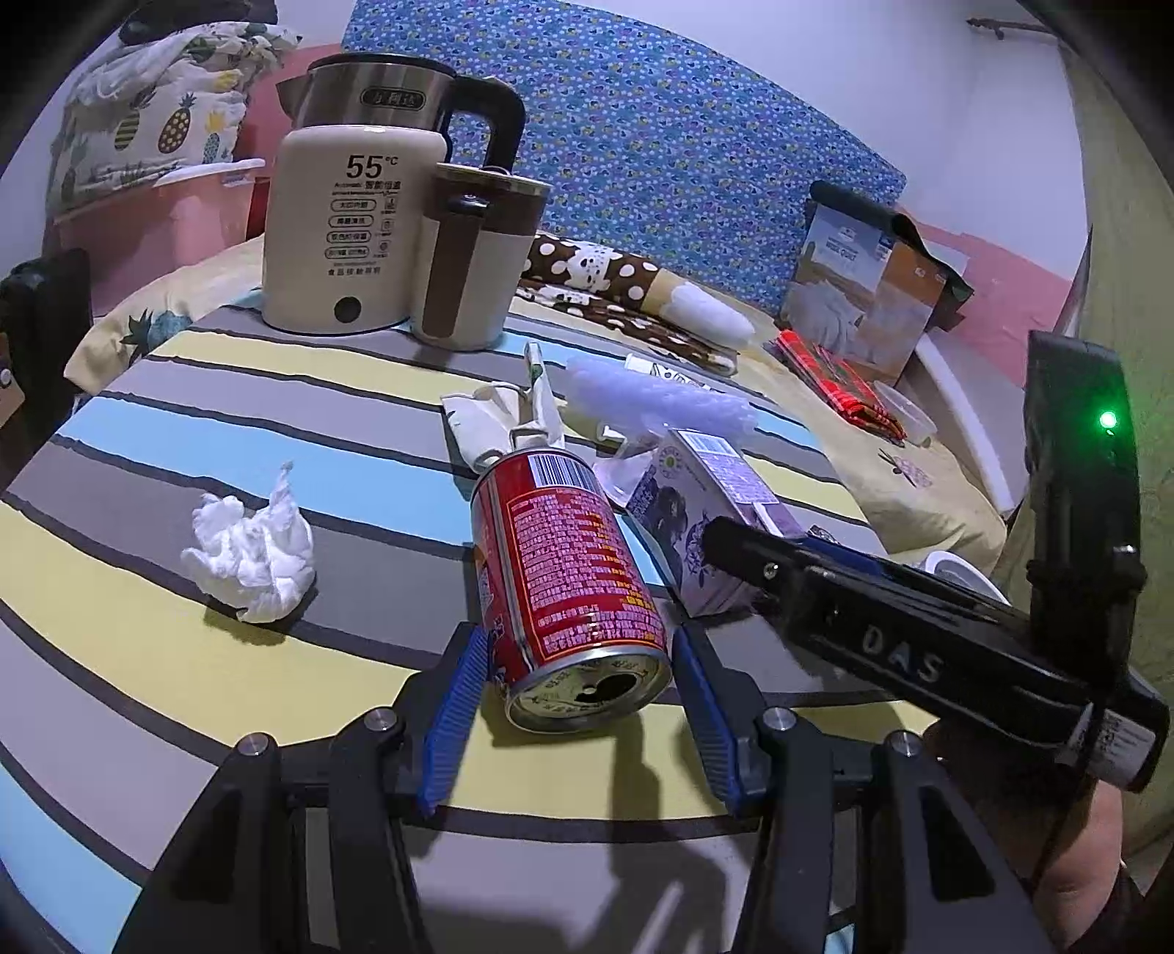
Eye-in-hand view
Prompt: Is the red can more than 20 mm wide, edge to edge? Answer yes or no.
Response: yes

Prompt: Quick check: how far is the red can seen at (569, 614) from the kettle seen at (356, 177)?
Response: 296 mm

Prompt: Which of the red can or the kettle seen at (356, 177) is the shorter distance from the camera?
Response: the red can

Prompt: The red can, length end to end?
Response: 90 mm

